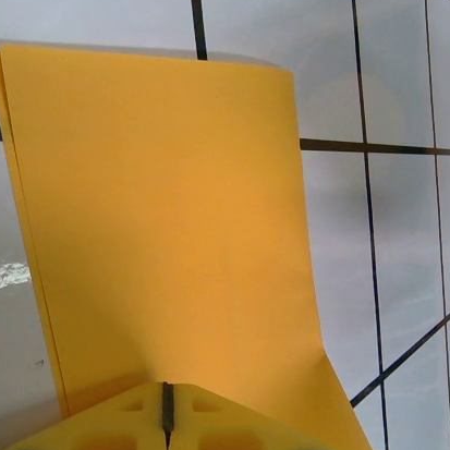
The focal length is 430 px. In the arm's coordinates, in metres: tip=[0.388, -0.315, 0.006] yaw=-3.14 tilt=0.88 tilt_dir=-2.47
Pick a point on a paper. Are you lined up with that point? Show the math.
Paper: pixel (155, 167)
Going straight down, the gripper lands at: (150, 399)
Offset right in the picture ~ 0.001 m
Offset up in the picture ~ 0.053 m
Picture right, in the arm's axes = (cos(yaw), sin(yaw)) = (cos(-3.14), sin(-3.14)) = (-1.000, -0.002)
Picture up, in the arm's axes = (-sin(yaw), cos(yaw)) = (0.002, -1.000)
Move = offset right * picture right + offset up * picture up = 0.001 * (-1.000, -0.002) + 0.053 * (0.002, -1.000) = (-0.001, -0.053) m
Goal = tip + move = (0.388, -0.315) + (-0.001, -0.053) = (0.387, -0.368) m
Length of the move = sqrt((-0.001)**2 + (-0.053)**2) = 0.053 m
Lined up (within 0.02 m)? 0.053 >= 0.02, so no
